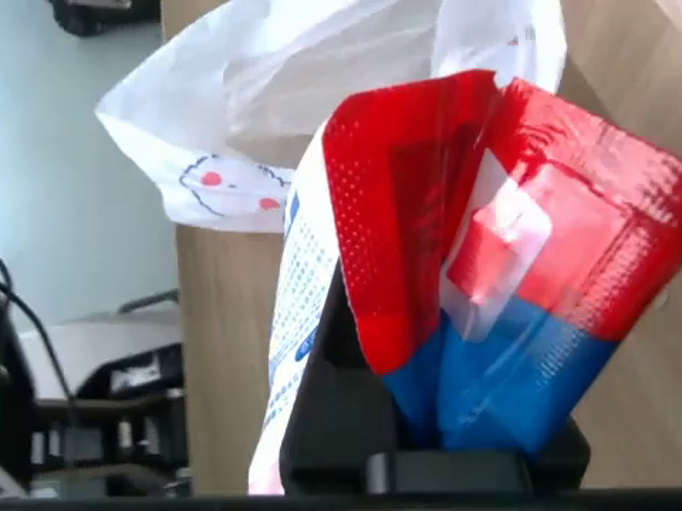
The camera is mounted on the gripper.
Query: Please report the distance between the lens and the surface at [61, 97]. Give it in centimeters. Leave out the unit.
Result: 163.3
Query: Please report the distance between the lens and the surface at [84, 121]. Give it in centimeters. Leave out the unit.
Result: 158.1
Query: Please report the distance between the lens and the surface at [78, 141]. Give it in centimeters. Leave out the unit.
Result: 154.4
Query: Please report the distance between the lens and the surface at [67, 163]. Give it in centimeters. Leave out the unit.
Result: 150.0
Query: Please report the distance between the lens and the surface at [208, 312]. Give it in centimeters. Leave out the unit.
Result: 39.0
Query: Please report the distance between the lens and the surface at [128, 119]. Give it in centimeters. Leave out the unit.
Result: 35.8
